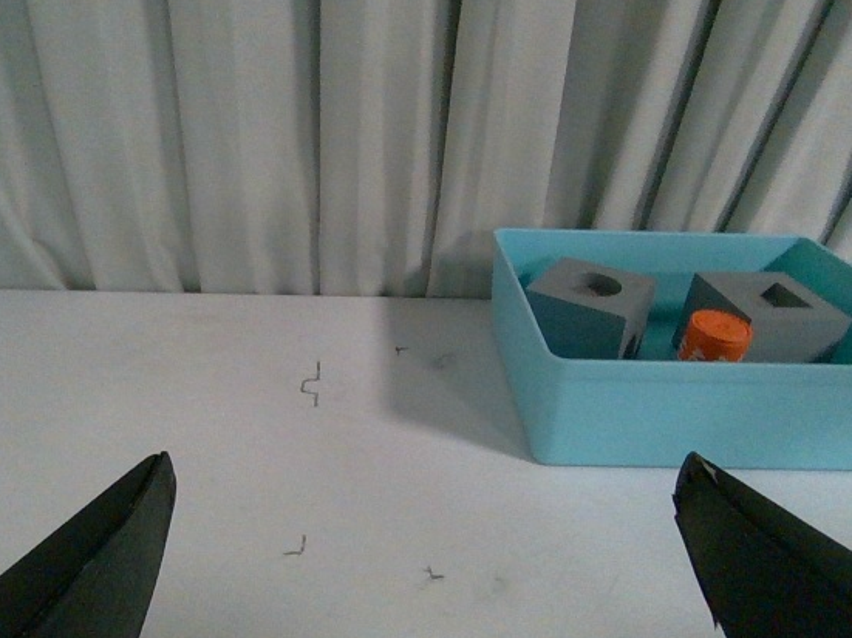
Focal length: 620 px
Along the gripper's pointing direction, the blue box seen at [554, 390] lies ahead of the fingertips by 27.5 cm.
Relative to the end effector, the blue box falls on the right.
